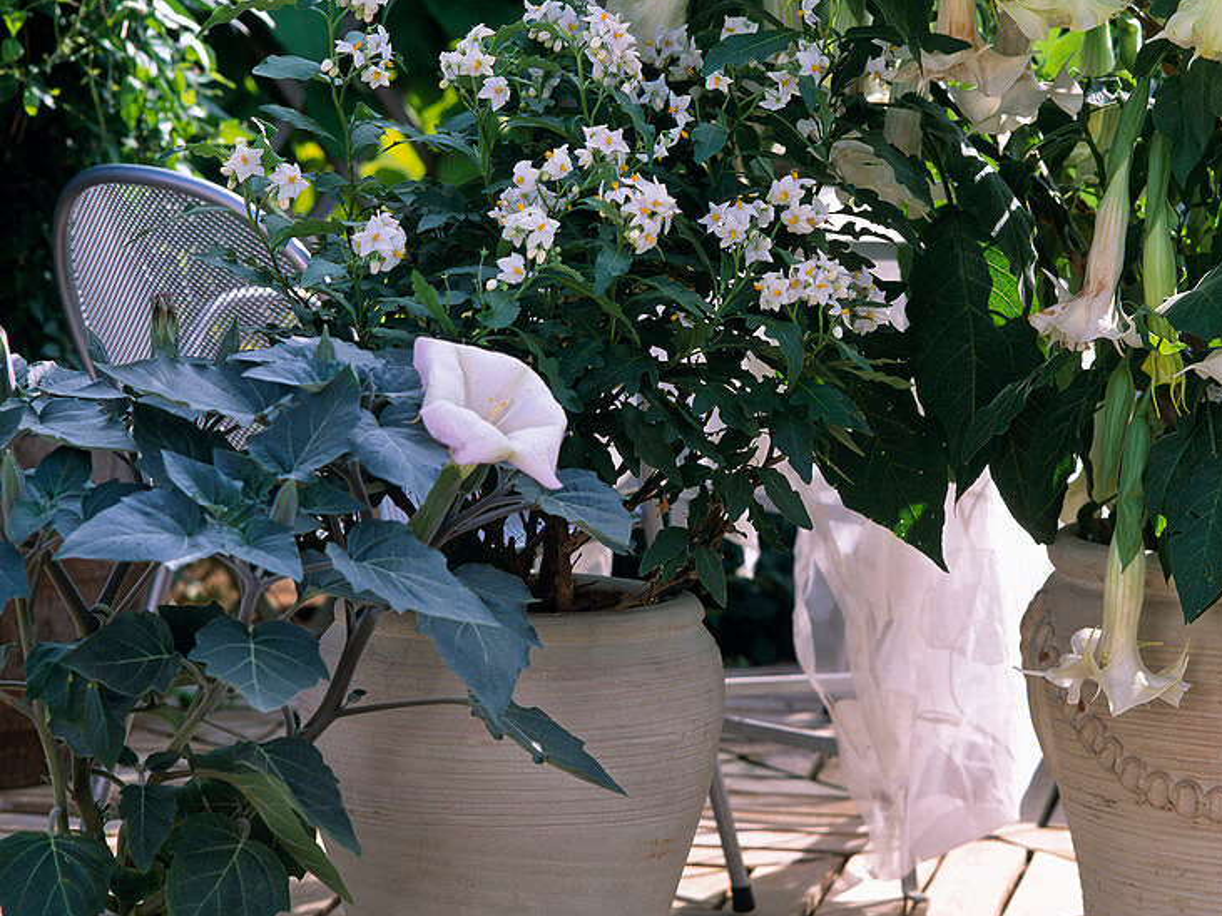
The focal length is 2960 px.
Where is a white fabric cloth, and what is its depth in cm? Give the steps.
Position in the image: (921, 671)
Opposite edges: (893, 534), (940, 853)
Apparent span = sqrt((940 - 893)**2 + (853 - 534)**2) = 322 px
Physical span ~ 35.1 cm
Depth = focal length * physical span / apparent span = 2960 * 35.1 / 322 = 322.7 cm
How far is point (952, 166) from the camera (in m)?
2.63
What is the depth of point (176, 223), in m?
2.97
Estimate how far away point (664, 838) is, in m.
2.54
